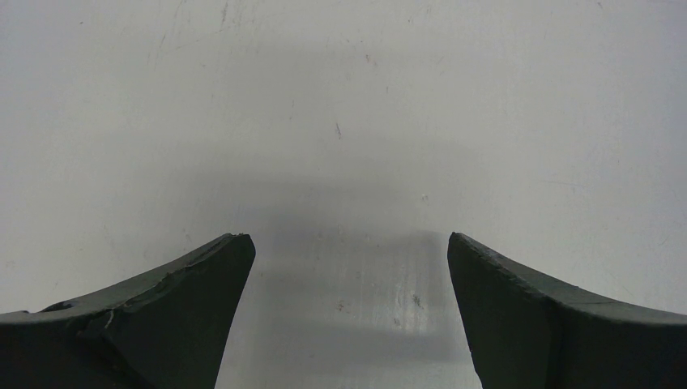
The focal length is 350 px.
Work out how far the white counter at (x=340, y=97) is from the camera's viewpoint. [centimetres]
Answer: 20.2 cm.
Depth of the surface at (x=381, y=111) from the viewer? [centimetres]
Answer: 19.9 cm.
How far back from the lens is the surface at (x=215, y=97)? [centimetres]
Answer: 20.1 cm.
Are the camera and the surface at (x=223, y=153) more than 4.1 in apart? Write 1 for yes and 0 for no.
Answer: 1
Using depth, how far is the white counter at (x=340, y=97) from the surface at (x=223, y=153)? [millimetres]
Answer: 73 mm.
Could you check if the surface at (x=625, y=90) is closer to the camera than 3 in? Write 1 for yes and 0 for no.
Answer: 0
